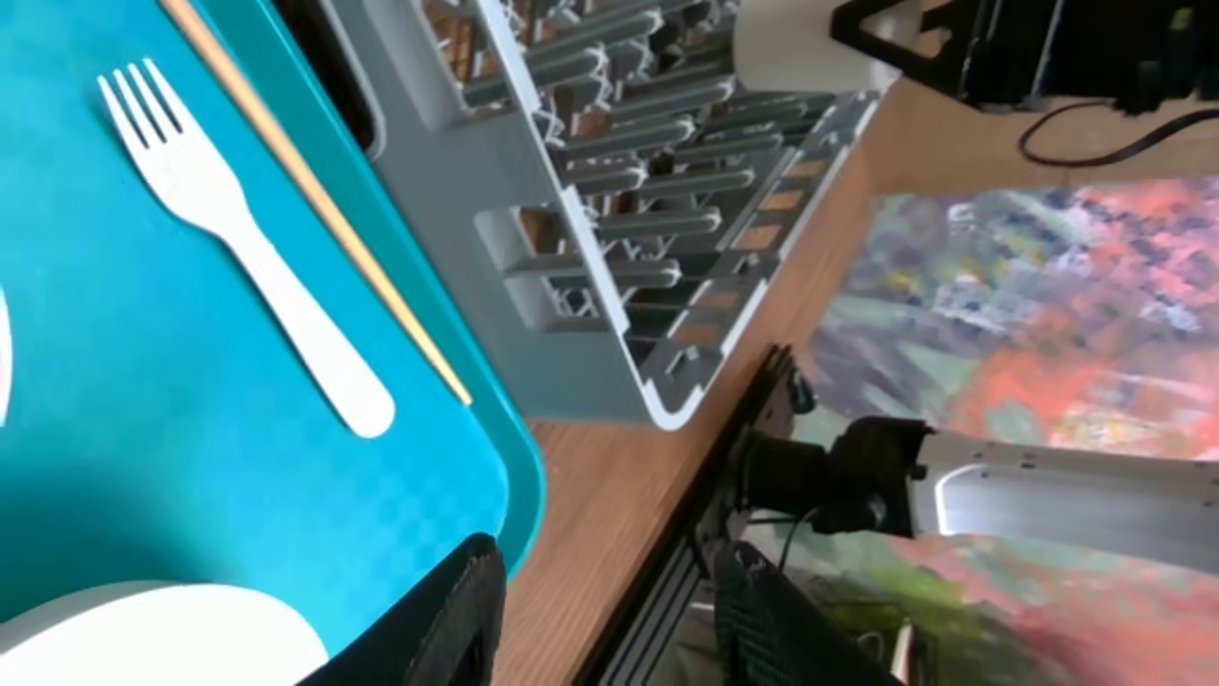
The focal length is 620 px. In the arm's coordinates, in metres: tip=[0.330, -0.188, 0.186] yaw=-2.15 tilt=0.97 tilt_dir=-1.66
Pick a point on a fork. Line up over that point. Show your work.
Fork: pixel (187, 174)
Where the gripper would land: (168, 415)
Offset right in the picture: about 0.005 m
Offset up in the picture: about 0.083 m
Picture right, in the arm's axes = (cos(yaw), sin(yaw)) = (cos(-2.15), sin(-2.15)) = (-0.547, -0.837)
Picture up, in the arm's axes = (-sin(yaw), cos(yaw)) = (0.837, -0.547)
Move = offset right * picture right + offset up * picture up = 0.005 * (-0.547, -0.837) + 0.083 * (0.837, -0.547) = (0.067, -0.050) m
New position = tip + move = (0.330, -0.188) + (0.067, -0.050) = (0.397, -0.238) m
Length of the move = sqrt(0.067^2 + (-0.050)^2) = 0.084 m
Lined up before the move (within 0.02 m)? 0.084 >= 0.02, so no
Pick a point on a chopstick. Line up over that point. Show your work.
Chopstick: pixel (336, 225)
Where the gripper would land: (168, 415)
Offset right in the picture: about 0.061 m
Offset up in the picture: about 0.072 m
Picture right, in the arm's axes = (cos(yaw), sin(yaw)) = (cos(-2.15), sin(-2.15)) = (-0.547, -0.837)
Picture up, in the arm's axes = (-sin(yaw), cos(yaw)) = (0.837, -0.547)
Move = offset right * picture right + offset up * picture up = 0.061 * (-0.547, -0.837) + 0.072 * (0.837, -0.547) = (0.027, -0.090) m
New position = tip + move = (0.330, -0.188) + (0.027, -0.090) = (0.357, -0.278) m
Length of the move = sqrt(0.027^2 + (-0.090)^2) = 0.094 m
Lined up before the move (within 0.02 m)? 0.094 >= 0.02, so no
